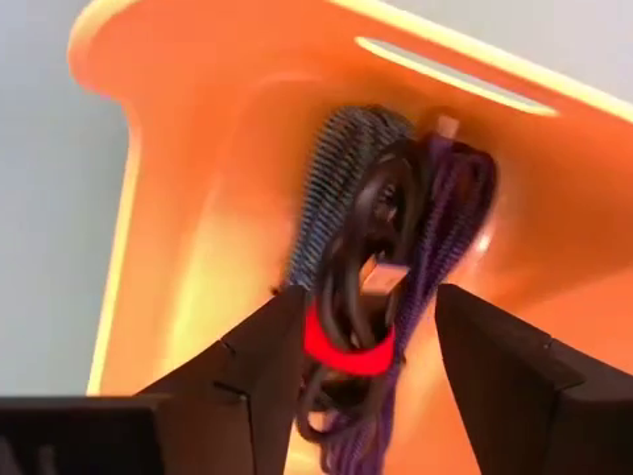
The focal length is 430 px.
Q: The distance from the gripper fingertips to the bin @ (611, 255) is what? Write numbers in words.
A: Three inches
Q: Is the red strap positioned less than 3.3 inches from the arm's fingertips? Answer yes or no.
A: Yes
